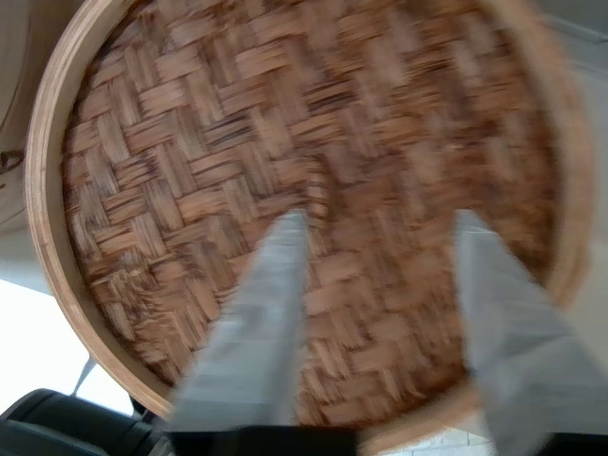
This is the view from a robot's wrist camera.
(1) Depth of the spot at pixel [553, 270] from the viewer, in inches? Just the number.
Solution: 7.4
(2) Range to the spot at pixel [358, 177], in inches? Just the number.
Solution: 7.9
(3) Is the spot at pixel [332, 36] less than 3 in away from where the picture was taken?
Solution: nope
